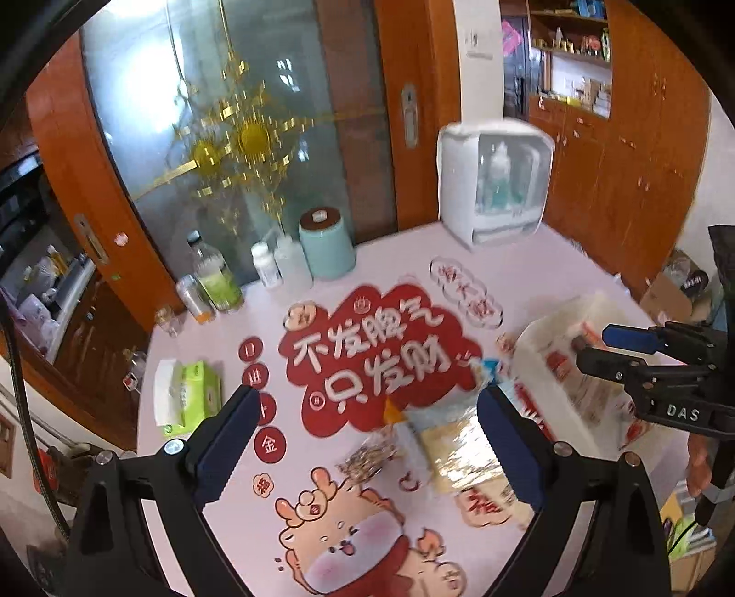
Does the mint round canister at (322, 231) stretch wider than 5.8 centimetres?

Yes

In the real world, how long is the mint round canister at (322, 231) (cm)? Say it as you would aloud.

Sixteen centimetres

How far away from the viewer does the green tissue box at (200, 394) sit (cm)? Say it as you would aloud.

Thirty-nine centimetres

